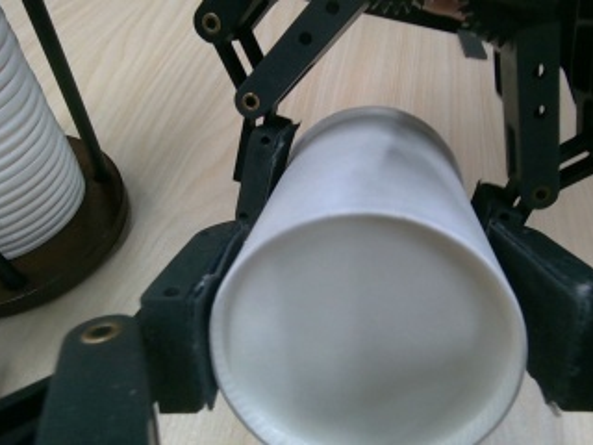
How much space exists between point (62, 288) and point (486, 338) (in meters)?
0.180

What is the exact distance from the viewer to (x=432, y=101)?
0.303m

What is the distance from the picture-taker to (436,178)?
8.0 centimetres

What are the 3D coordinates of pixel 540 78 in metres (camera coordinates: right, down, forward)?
(0.062, -0.037, 0.097)

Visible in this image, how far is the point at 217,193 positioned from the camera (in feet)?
0.757

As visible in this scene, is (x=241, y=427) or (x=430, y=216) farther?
(x=241, y=427)

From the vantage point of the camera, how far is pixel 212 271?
7.8 cm

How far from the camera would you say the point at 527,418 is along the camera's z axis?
0.167 metres

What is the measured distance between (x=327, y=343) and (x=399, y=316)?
1.4 centimetres

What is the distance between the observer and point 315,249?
6.5cm

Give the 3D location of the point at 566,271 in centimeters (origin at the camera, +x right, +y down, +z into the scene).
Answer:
(4.9, 0.9, 6.9)

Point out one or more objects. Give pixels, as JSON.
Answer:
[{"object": "dark wire holder", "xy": [47, 269]}]

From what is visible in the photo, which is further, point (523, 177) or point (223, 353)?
point (523, 177)

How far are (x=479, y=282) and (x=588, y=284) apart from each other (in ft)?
0.063

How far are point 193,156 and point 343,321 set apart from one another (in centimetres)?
19.9

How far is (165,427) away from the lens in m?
0.157

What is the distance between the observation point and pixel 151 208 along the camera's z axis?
8.70 inches

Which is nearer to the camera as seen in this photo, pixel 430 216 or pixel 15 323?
pixel 430 216
